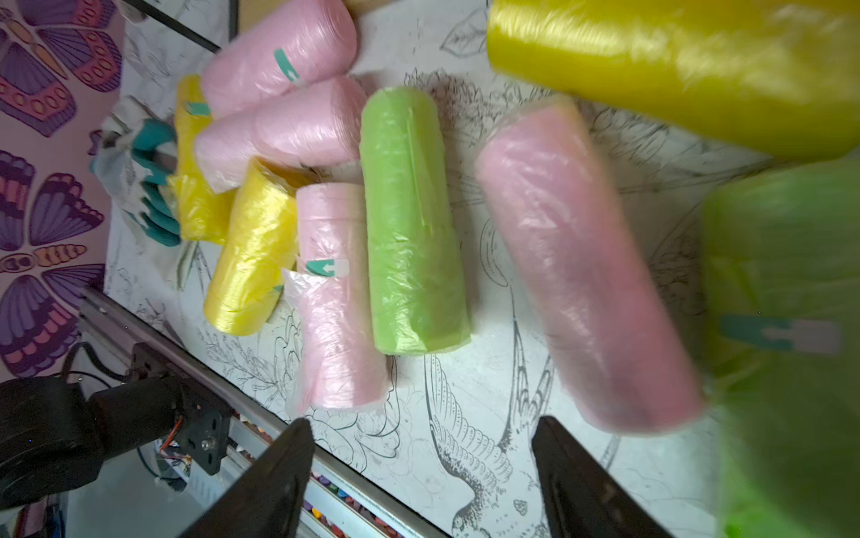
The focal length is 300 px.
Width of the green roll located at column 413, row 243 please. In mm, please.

48 millimetres

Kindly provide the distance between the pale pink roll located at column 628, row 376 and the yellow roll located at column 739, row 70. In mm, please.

108 millimetres

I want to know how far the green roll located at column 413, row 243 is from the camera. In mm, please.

161 millimetres

